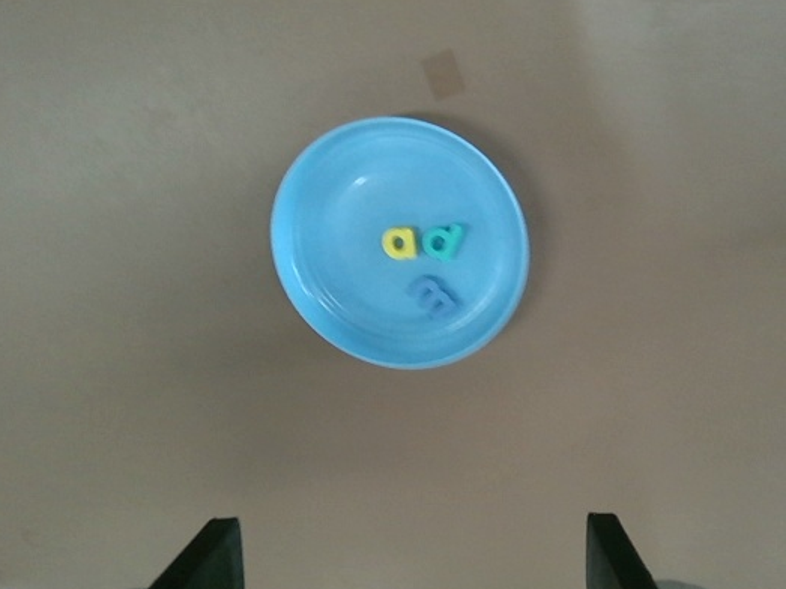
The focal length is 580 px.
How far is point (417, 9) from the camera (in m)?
0.399
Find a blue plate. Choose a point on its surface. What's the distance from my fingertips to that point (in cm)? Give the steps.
Where the fingertips would meet: at (417, 525), depth: about 16.4 cm
Blue plate: at (380, 175), depth: about 44.1 cm
Ahead = object depth - fingertip depth = 44.1 - 16.4 = 27.7 cm
Right of the fingertips: about -4.5 cm
Down from the fingertips: about -16.1 cm
Distance = sqrt(ahead^2 + right^2 + down^2) = sqrt(27.7^2 + (-4.5)^2 + (-16.1)^2) = 32.4 cm
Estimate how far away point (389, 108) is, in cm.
42.7
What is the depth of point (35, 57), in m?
0.447
